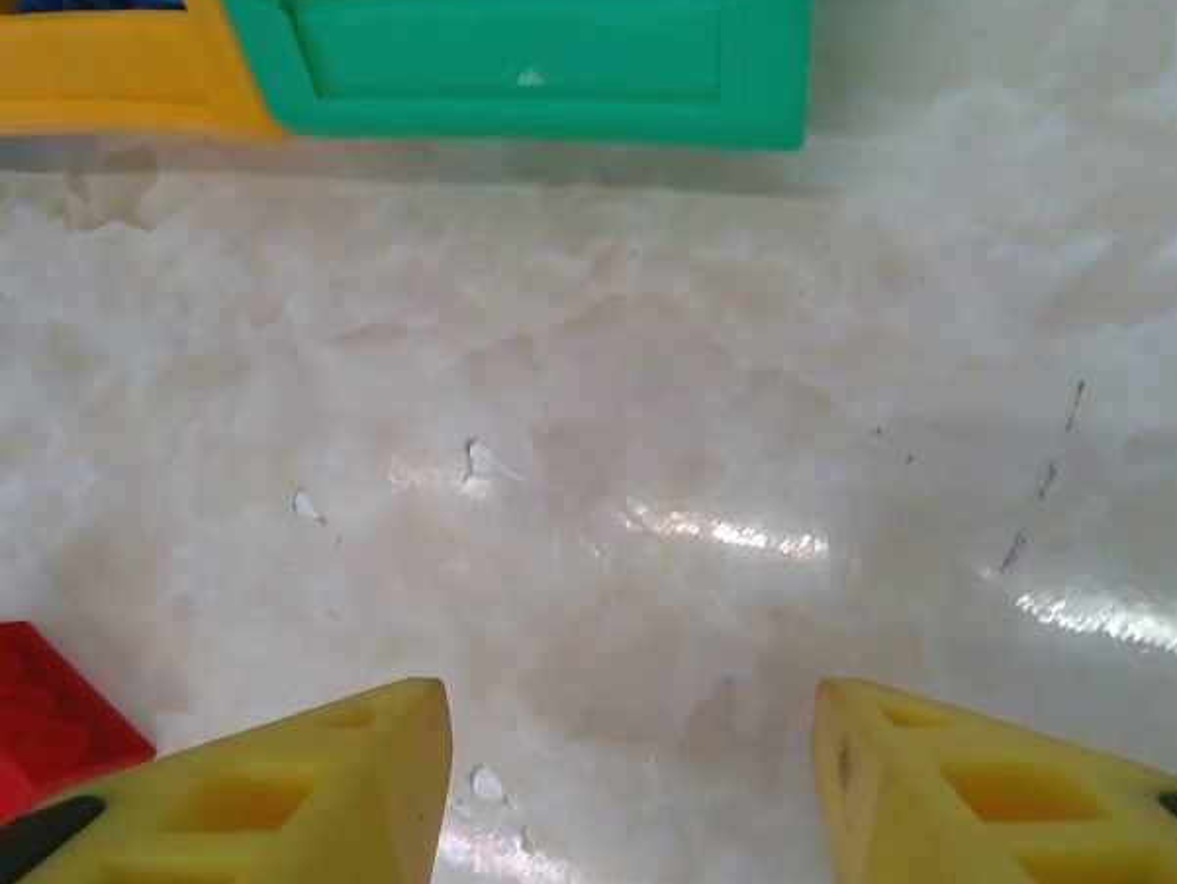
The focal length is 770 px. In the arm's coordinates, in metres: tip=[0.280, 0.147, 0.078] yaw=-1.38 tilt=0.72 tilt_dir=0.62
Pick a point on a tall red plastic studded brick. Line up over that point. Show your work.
Tall red plastic studded brick: pixel (63, 736)
Spot straight below the gripper: (742, 659)
Gap right in the image ≈ -0.166 m
Gap up in the image ≈ -0.022 m
Image right, in the arm's axes = (cos(yaw), sin(yaw)) = (cos(-1.38), sin(-1.38)) = (0.190, -0.982)
Image up, in the arm's axes = (-sin(yaw), cos(yaw)) = (0.982, 0.190)
Move = gap right · image right + gap up · image up = -0.166 · (0.190, -0.982) + (-0.022) · (0.982, 0.190) = (-0.053, 0.159) m
Target = tip + move = (0.280, 0.147) + (-0.053, 0.159) = (0.227, 0.306) m
Distance to move = √((-0.053)² + 0.159²) = 0.168 m
Lined up already (within 0.02 m)? 0.168 ≥ 0.02, so no
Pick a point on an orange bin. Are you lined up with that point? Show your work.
Orange bin: pixel (138, 69)
Spot straight below the gripper: (742, 659)
Gap right in the image ≈ -0.134 m
Gap up in the image ≈ 0.136 m
Image right, in the arm's axes = (cos(yaw), sin(yaw)) = (cos(-1.38), sin(-1.38)) = (0.190, -0.982)
Image up, in the arm's axes = (-sin(yaw), cos(yaw)) = (0.982, 0.190)
Move = gap right · image right + gap up · image up = -0.134 · (0.190, -0.982) + 0.136 · (0.982, 0.190) = (0.108, 0.157) m
Target = tip + move = (0.280, 0.147) + (0.108, 0.157) = (0.388, 0.304) m
Distance to move = √(0.108² + 0.157²) = 0.191 m
Lined up (within 0.02 m)? 0.191 ≥ 0.02, so no
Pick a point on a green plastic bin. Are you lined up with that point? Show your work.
Green plastic bin: pixel (367, 40)
Spot straight below the gripper: (742, 659)
Gap right in the image ≈ -0.065 m
Gap up in the image ≈ 0.125 m
Image right, in the arm's axes = (cos(yaw), sin(yaw)) = (cos(-1.38), sin(-1.38)) = (0.190, -0.982)
Image up, in the arm's axes = (-sin(yaw), cos(yaw)) = (0.982, 0.190)
Move = gap right · image right + gap up · image up = -0.065 · (0.190, -0.982) + 0.125 · (0.982, 0.190) = (0.110, 0.088) m
Target = tip + move = (0.280, 0.147) + (0.110, 0.088) = (0.390, 0.235) m
Distance to move = √(0.110² + 0.088²) = 0.141 m
Lined up (within 0.02 m)? 0.141 ≥ 0.02, so no
